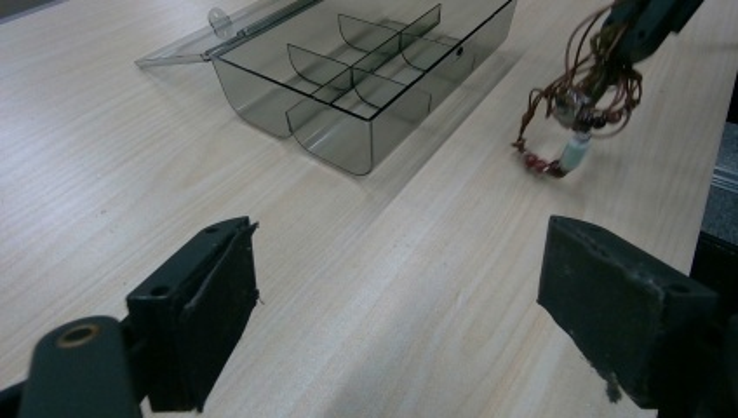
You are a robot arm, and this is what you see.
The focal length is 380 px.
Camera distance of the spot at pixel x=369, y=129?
approx. 18.5 cm
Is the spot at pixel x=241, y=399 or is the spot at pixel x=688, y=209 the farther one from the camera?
the spot at pixel x=688, y=209
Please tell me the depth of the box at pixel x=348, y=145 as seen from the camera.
approx. 20.4 cm
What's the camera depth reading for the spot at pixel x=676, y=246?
approx. 18.1 cm
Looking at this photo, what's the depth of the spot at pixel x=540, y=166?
approx. 21.3 cm
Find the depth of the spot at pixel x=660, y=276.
approx. 6.7 cm
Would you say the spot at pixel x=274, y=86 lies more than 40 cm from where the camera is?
nope
